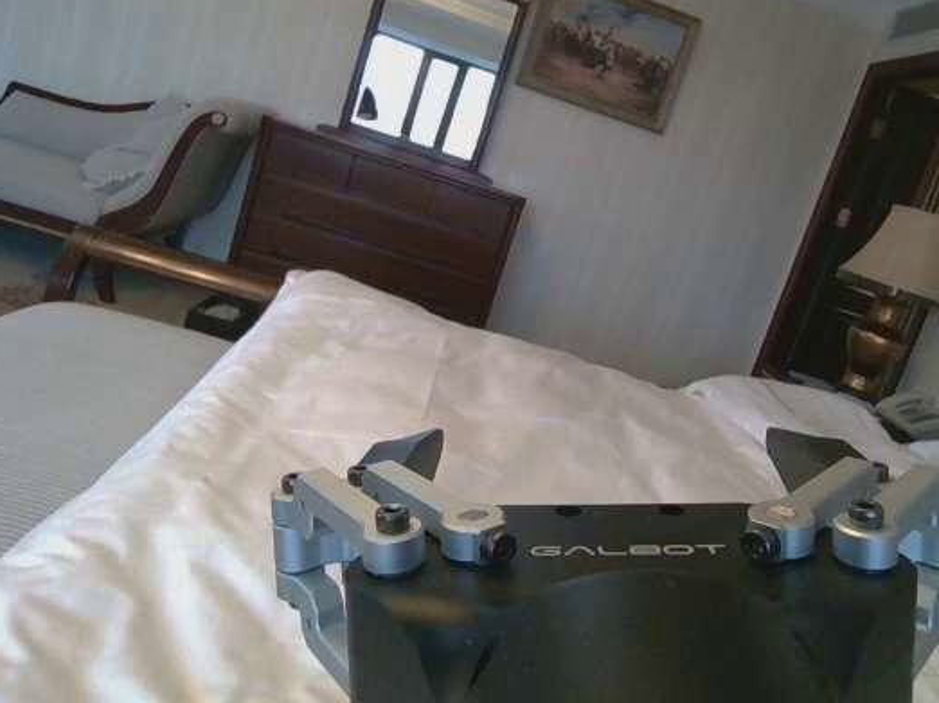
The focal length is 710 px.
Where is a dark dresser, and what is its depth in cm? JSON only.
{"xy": [407, 225], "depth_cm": 313.7}
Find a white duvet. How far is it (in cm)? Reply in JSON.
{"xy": [139, 596], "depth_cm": 55.9}
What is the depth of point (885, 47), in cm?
366.9
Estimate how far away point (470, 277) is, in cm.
322.3
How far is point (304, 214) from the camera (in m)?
3.06
